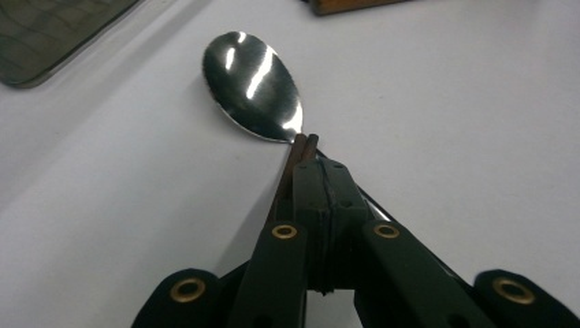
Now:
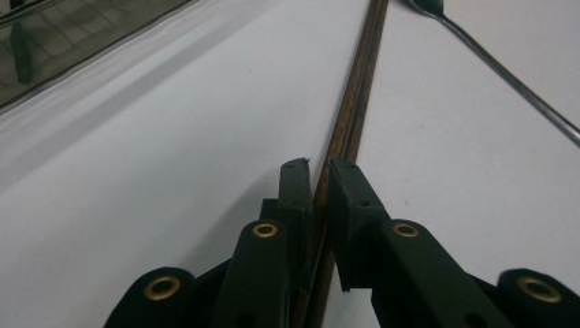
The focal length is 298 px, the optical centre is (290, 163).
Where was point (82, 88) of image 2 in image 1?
out of view
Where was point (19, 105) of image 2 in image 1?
out of view
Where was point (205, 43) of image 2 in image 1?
out of view
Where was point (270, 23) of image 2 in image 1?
[22, 226]
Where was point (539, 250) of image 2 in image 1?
out of view
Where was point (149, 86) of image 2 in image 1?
out of view
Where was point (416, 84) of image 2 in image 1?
hidden
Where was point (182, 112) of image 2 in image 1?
out of view
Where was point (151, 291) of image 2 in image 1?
on the gripper
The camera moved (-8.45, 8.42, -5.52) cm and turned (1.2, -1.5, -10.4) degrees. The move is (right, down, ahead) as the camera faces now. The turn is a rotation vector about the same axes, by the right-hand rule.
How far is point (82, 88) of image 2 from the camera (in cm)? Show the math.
In image 1: out of view, so can't triangulate
Depth ≈ 13.1 cm
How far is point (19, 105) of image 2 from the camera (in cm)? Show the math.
In image 1: out of view, so can't triangulate
Depth ≈ 12.3 cm
